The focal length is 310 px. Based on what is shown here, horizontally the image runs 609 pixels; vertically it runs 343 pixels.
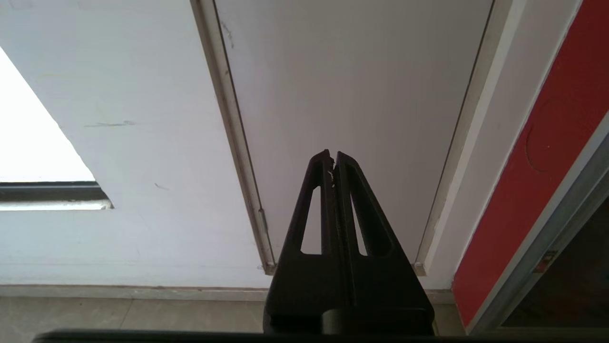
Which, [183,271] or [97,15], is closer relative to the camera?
[97,15]

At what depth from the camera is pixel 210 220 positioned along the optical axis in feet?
3.00

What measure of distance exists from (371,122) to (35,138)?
0.89m

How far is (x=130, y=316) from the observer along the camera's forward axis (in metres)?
1.18

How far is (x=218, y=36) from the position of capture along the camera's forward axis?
600 mm

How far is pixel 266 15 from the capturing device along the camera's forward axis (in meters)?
0.57

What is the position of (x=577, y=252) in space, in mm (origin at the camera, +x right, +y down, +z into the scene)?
(572, 161, 642)

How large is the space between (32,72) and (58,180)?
16.66 inches

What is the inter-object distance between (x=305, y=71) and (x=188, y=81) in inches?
9.43

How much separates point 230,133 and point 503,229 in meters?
0.68

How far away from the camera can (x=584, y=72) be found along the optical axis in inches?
19.54

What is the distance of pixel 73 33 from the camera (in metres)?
0.58

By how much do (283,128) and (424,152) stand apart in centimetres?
34.5

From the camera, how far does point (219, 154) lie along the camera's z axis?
2.463ft

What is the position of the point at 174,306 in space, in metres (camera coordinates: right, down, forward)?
(-0.500, 0.506, 1.192)

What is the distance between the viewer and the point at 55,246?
105.3cm

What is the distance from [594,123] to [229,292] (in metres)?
1.13

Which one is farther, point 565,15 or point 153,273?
point 153,273

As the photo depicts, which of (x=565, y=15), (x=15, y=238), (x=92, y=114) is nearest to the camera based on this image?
(x=565, y=15)

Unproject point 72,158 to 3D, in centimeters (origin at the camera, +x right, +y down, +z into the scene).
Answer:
(-65.4, -4.8, 86.9)

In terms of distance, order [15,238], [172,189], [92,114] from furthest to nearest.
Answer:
[15,238] → [172,189] → [92,114]

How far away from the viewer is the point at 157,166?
784mm
